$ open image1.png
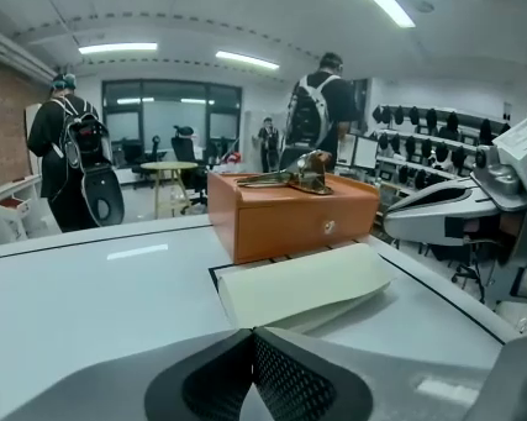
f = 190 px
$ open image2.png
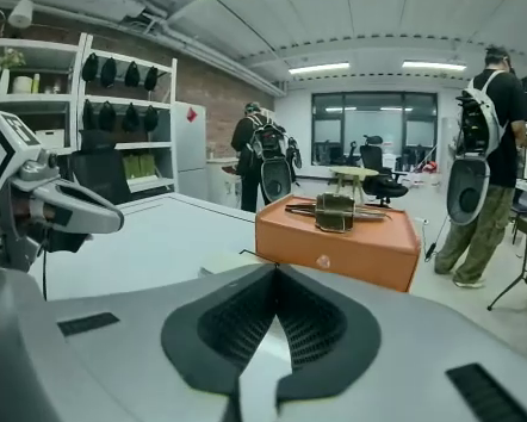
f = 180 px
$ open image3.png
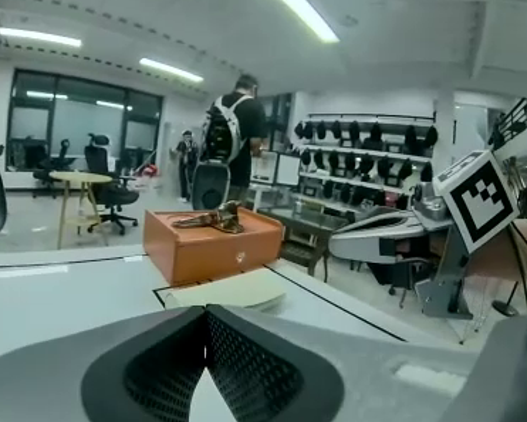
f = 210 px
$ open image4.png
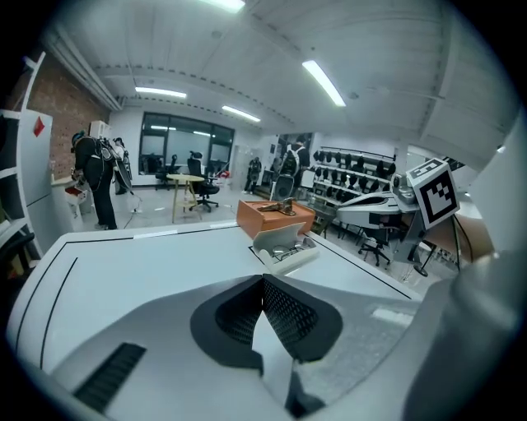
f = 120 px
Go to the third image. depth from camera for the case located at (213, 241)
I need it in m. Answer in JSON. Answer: {"result_m": 0.322}
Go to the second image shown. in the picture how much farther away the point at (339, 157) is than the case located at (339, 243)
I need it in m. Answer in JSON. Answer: {"result_m": 4.251}
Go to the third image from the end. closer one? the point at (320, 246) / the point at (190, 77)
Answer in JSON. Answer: {"result": "point at (320, 246)"}
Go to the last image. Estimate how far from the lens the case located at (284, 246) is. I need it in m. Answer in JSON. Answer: {"result_m": 0.311}
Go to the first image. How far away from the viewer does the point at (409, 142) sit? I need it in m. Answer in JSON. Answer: {"result_m": 2.284}
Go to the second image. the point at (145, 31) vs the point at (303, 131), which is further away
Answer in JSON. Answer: {"result": "point at (303, 131)"}
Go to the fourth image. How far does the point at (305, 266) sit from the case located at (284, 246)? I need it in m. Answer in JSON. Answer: {"result_m": 0.071}
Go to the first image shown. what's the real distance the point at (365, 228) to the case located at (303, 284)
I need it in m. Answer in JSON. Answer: {"result_m": 0.208}
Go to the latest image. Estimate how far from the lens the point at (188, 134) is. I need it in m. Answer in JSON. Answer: {"result_m": 3.716}
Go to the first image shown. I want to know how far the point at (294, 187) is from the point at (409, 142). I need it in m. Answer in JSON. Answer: {"result_m": 3.049}
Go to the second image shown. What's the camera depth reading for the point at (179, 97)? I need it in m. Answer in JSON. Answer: {"result_m": 2.324}
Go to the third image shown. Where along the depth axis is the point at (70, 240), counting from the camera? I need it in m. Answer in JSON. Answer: {"result_m": 1.603}
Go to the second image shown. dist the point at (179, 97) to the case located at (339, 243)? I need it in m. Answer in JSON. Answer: {"result_m": 3.093}
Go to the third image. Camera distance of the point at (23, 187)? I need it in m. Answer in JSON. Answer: {"result_m": 2.414}
